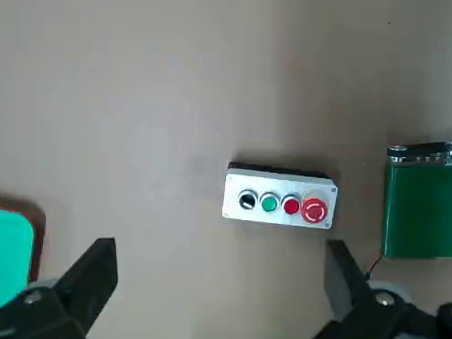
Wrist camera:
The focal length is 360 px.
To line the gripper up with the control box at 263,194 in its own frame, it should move 3.5 centimeters to the right and 9.3 centimeters down.
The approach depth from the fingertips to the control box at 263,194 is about 37.0 centimeters.
